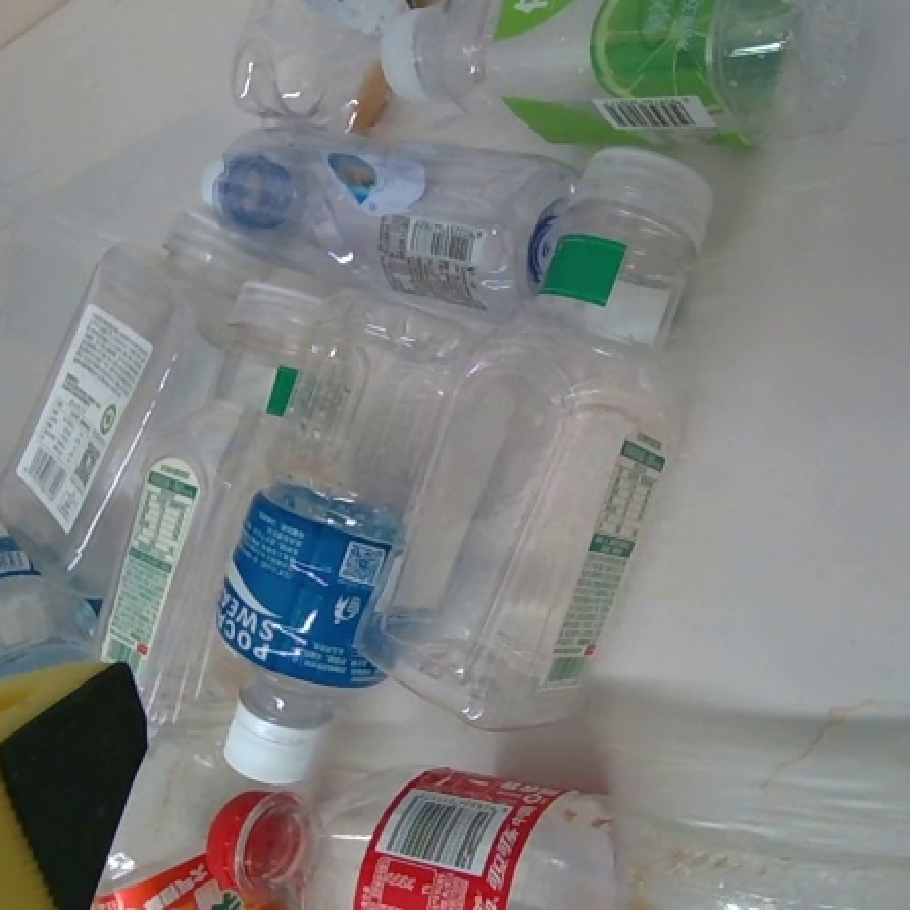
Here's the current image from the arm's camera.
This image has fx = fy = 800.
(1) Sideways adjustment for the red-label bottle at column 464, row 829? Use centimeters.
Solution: 1.6 cm to the left
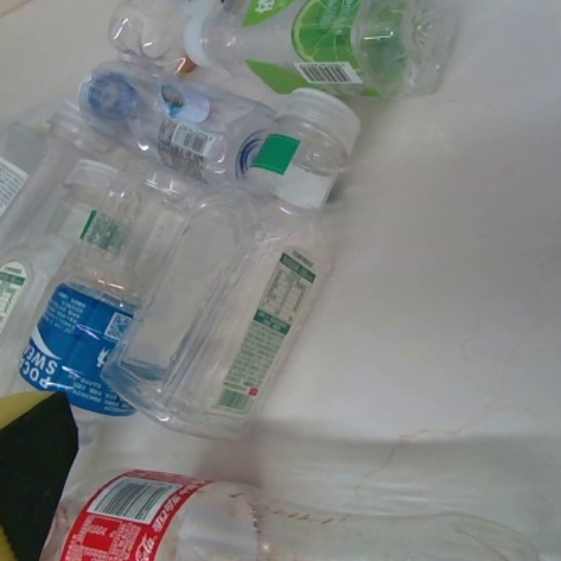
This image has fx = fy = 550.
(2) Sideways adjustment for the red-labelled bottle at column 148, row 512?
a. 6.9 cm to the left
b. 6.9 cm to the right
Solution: a. 6.9 cm to the left
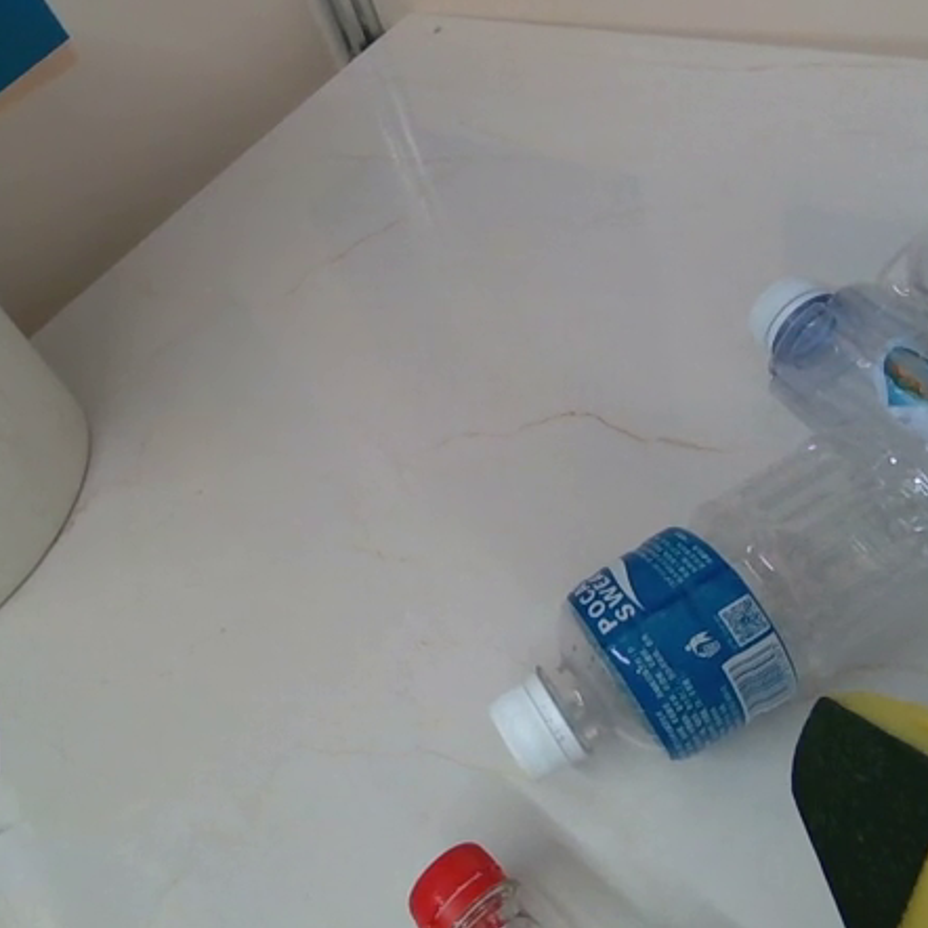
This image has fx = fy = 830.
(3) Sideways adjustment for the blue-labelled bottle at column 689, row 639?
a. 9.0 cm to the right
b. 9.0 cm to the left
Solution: a. 9.0 cm to the right
